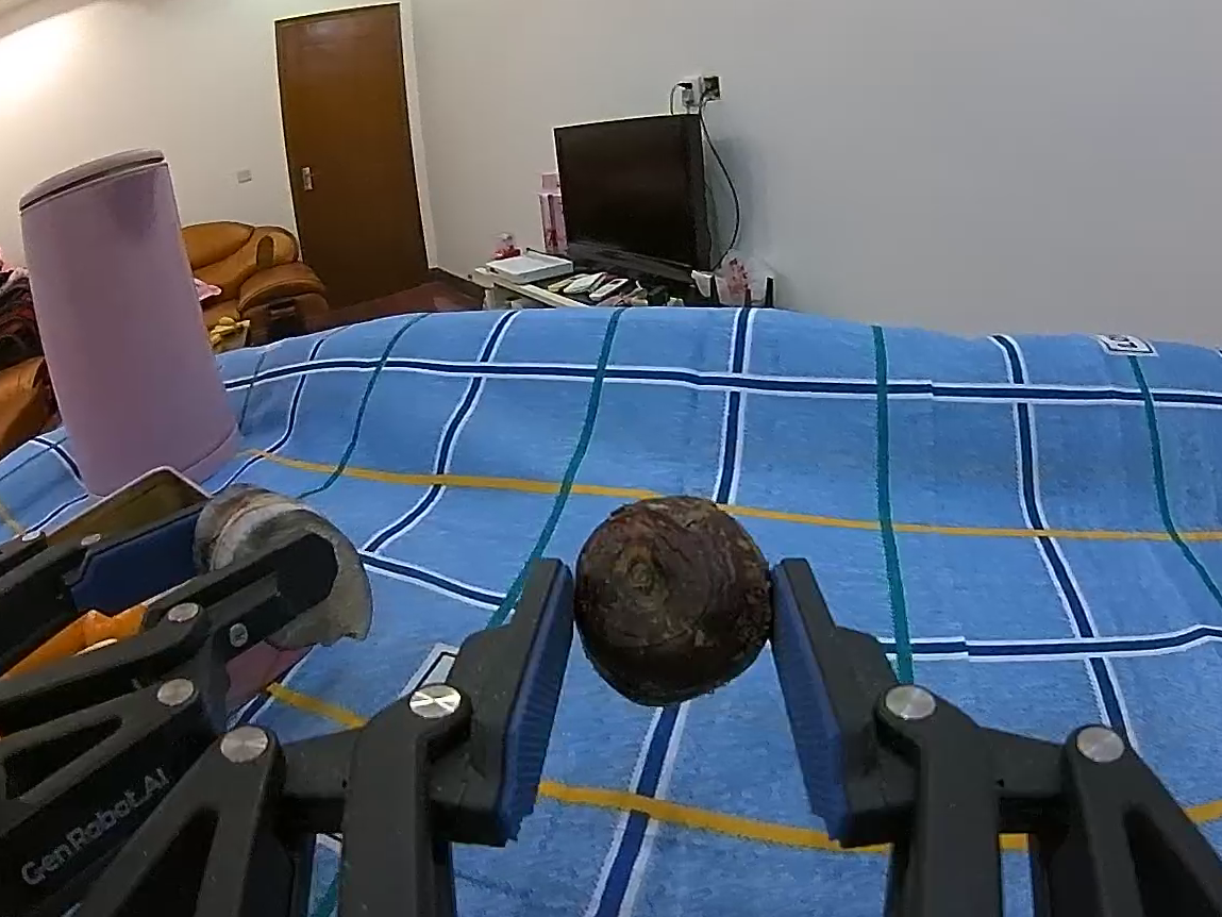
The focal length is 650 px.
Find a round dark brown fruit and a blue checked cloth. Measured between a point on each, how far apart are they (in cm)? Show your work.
Round dark brown fruit: pixel (672, 586), depth: about 11.4 cm
Blue checked cloth: pixel (974, 504), depth: about 28.6 cm
Gap in the image plane: about 14.7 cm
Depth gap = 28.6 - 11.4 = 17.2 cm
Distance = sqrt(gap in the image plane^2 + depth gap^2) = sqrt(14.7^2 + 17.2^2) = 22.6 cm
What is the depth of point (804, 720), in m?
0.084
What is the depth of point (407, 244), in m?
4.205
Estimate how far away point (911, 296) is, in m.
1.405
